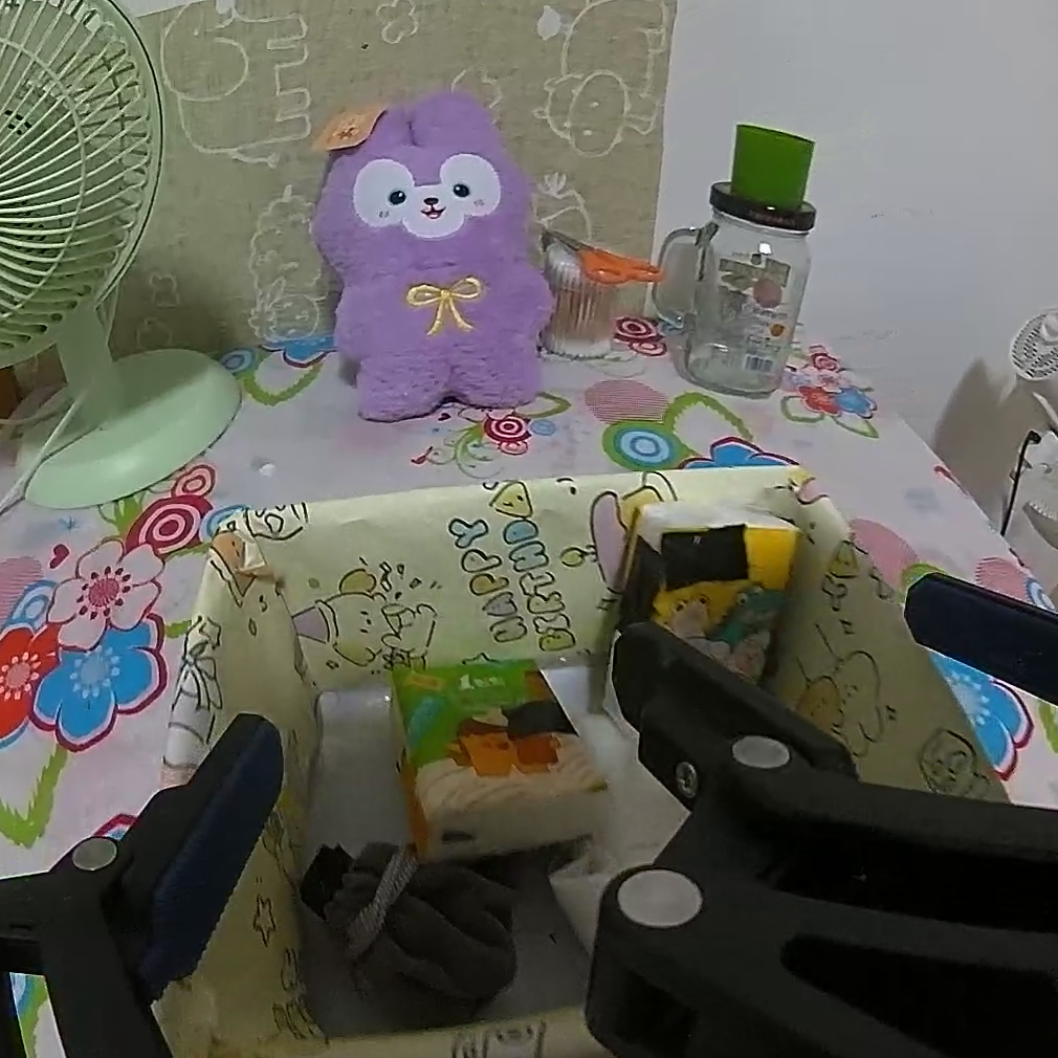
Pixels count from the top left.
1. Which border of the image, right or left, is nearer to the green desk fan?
left
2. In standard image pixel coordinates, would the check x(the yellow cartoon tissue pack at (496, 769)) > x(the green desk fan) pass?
yes
